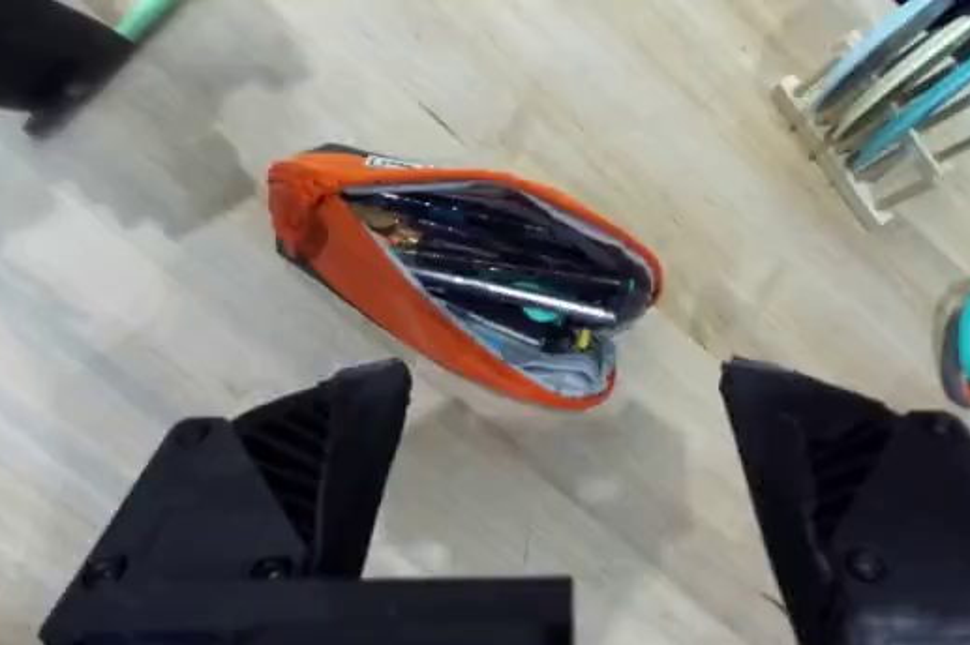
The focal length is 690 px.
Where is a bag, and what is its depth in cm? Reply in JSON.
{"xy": [359, 244], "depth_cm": 34.6}
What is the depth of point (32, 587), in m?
0.377
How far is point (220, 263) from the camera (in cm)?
41.2
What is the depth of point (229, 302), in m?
0.412
